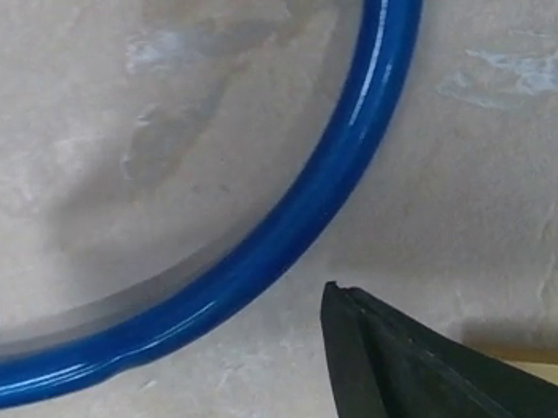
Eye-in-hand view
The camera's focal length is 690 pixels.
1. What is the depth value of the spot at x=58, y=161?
About 16.3 centimeters
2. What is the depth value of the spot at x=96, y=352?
About 16.6 centimeters
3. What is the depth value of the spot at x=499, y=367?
About 10.4 centimeters
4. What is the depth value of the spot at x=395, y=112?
About 15.7 centimeters
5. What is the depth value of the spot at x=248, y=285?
About 16.1 centimeters
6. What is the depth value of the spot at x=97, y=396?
About 18.2 centimeters
